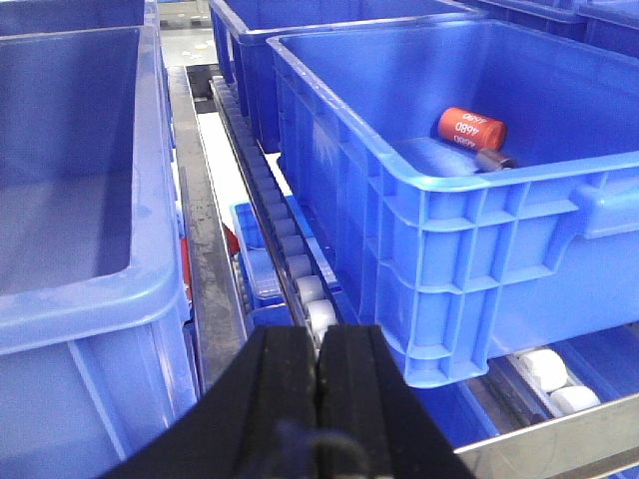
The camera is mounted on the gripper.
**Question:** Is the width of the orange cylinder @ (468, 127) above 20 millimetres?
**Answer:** yes

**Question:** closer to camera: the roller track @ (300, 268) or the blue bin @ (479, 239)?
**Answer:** blue bin

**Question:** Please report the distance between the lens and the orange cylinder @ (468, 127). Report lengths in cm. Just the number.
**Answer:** 66.3

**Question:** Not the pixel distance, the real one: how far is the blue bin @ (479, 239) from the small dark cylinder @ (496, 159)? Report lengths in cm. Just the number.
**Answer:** 37.8

